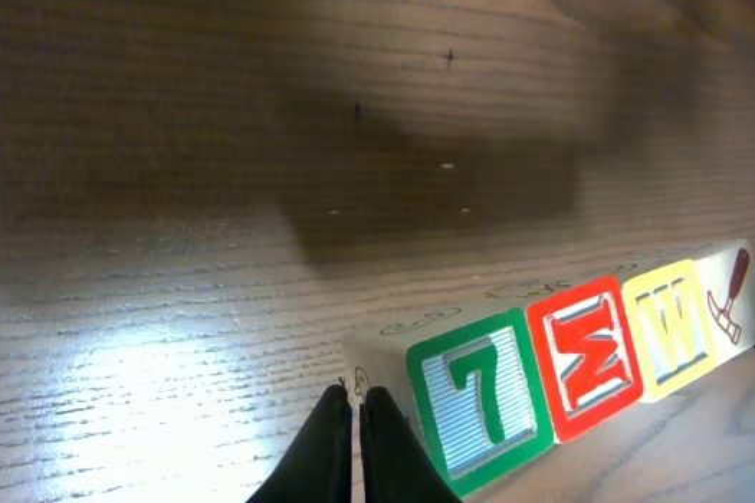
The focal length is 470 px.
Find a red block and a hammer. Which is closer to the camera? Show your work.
Red block: at (577, 321), depth: about 9.8 cm
Hammer: at (731, 328), depth: about 12.4 cm
Depths: 9.8 < 12.4
Closer: red block
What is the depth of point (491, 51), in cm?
16.2
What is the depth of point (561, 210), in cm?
19.2
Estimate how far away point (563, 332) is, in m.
0.096
